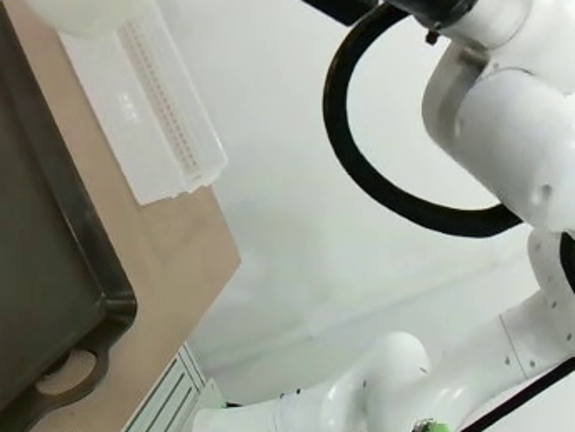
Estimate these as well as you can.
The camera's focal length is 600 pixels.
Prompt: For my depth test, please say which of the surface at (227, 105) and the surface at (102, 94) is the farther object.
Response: I'd go with the surface at (227, 105).

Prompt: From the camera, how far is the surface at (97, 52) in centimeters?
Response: Estimated at 70.2 cm.

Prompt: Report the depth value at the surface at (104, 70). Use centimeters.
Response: 70.9 cm from the camera.

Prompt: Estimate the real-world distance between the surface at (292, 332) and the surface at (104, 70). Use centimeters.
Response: Roughly 138.5 cm.

